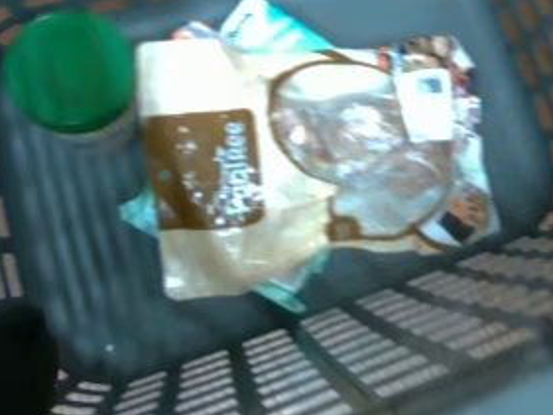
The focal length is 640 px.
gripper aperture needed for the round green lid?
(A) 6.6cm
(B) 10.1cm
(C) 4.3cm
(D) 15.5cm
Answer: (A) 6.6cm
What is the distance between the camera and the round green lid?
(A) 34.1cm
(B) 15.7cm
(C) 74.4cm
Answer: (A) 34.1cm
